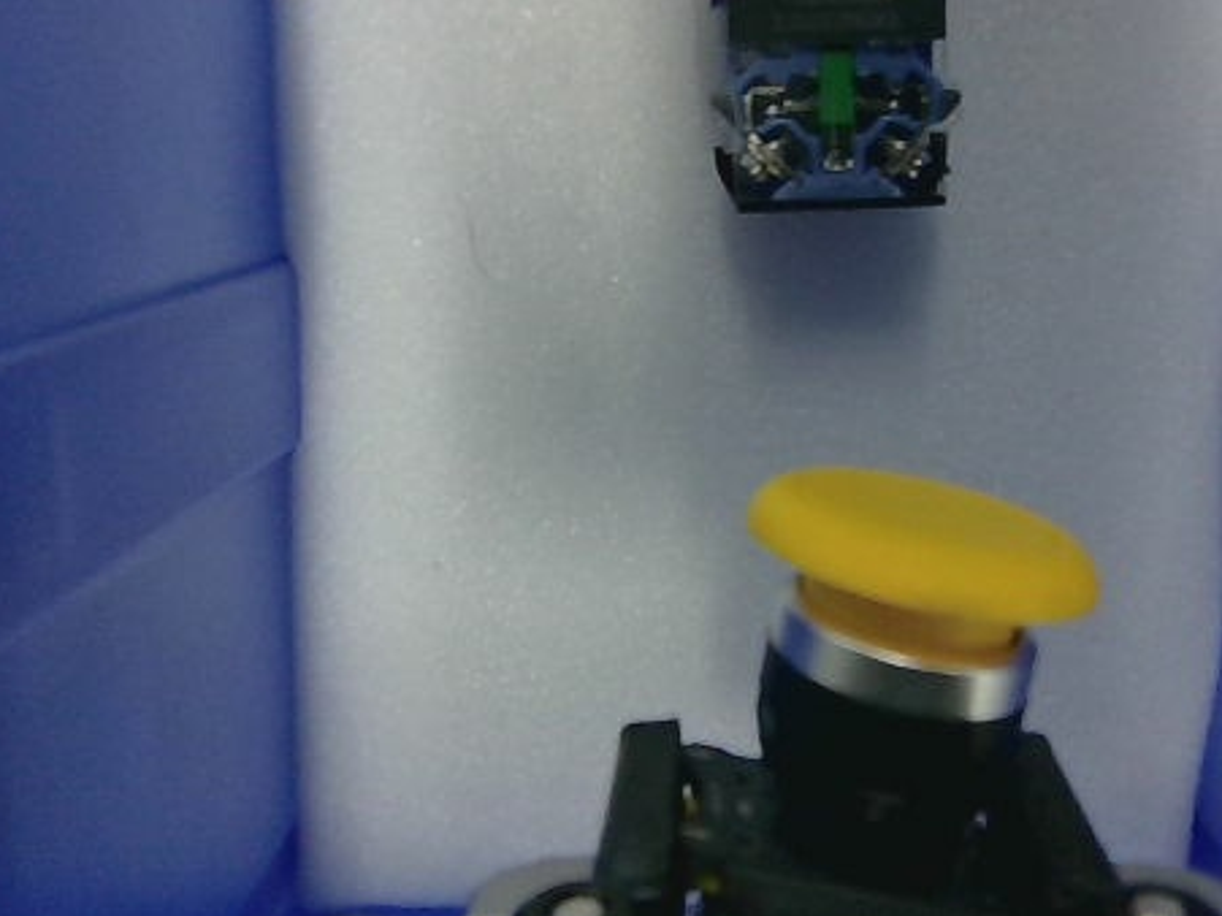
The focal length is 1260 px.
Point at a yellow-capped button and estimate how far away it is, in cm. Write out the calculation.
Position in the image: (949, 554)
Endpoints: (752, 527), (1096, 604)
Size in the image = √((1096 - 752)² + (604 - 527)²) = 353 px
Physical size ≈ 3.9 cm
Distance from the camera = focal length × physical size / size in the image = 1260 × 3.9 / 353 = 13.9 cm
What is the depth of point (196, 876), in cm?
18.9
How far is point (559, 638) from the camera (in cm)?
23.1
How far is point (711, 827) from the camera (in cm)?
13.0
